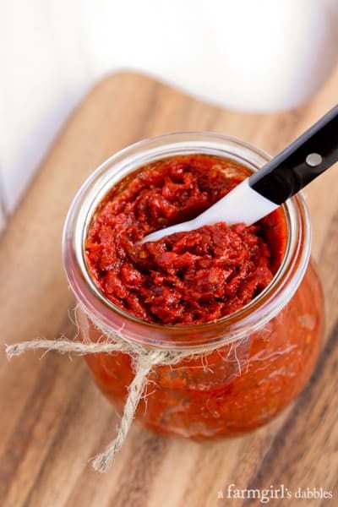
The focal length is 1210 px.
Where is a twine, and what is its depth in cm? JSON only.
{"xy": [113, 346], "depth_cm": 34.0}
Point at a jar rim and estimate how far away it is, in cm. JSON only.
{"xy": [182, 331], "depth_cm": 33.2}
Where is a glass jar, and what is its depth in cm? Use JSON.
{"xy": [231, 343], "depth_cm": 34.2}
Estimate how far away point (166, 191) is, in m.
0.361
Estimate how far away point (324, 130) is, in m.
0.320
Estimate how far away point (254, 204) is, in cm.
34.3
